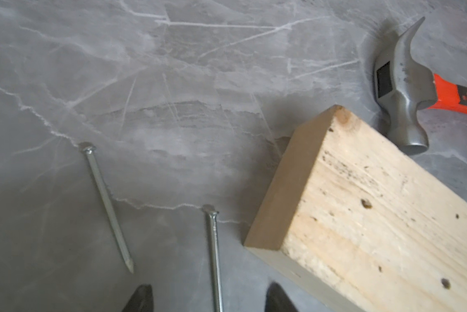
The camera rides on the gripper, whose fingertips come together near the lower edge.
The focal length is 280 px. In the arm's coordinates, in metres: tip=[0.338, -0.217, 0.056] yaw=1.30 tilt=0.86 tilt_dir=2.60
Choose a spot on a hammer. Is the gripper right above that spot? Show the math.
Hammer: at (409, 89)
Where the gripper would land: (181, 287)
Gap right in the picture: about 0.154 m
Gap up in the picture: about 0.114 m
Picture right, in the arm's axes = (cos(yaw), sin(yaw)) = (cos(1.30), sin(1.30)) = (0.267, 0.964)
Picture up, in the arm's axes = (-sin(yaw), cos(yaw)) = (-0.964, 0.267)
Move = gap right * picture right + gap up * picture up = 0.154 * (0.267, 0.964) + 0.114 * (-0.964, 0.267) = (-0.069, 0.179) m
Goal = tip + move = (0.338, -0.217) + (-0.069, 0.179) = (0.269, -0.038) m
Length of the move = sqrt((-0.069)^2 + 0.179^2) = 0.192 m
Lined up (within 0.02 m)? 0.192 >= 0.02, so no
